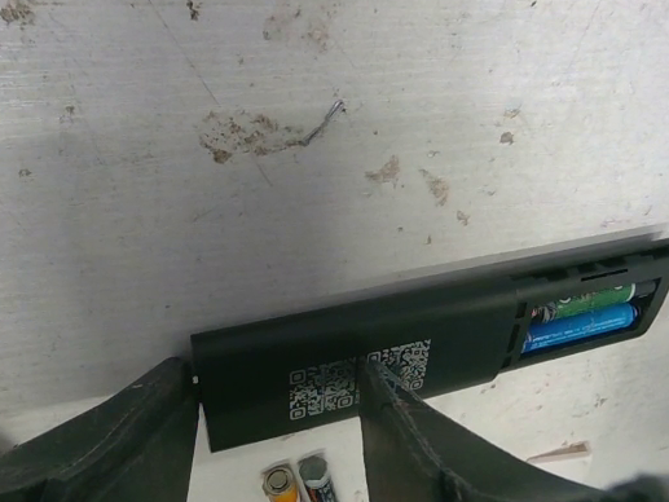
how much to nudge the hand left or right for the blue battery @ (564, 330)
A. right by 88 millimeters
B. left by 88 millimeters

A

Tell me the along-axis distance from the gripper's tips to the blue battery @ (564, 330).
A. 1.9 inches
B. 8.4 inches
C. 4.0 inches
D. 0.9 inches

D

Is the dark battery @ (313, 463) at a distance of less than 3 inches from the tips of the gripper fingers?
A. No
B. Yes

B

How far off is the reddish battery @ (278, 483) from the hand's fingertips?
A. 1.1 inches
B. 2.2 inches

B

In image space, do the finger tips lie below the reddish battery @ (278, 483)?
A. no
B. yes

A

